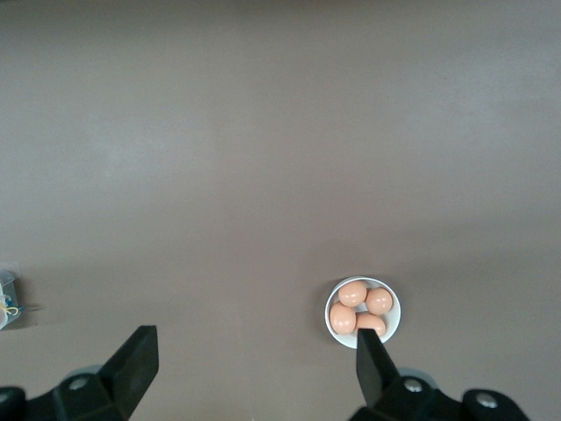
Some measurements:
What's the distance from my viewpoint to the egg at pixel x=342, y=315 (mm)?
532mm
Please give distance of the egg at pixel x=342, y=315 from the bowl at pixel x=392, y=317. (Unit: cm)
8.2cm
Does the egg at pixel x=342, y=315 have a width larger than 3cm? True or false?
true
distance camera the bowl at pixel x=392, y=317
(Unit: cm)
54.0cm
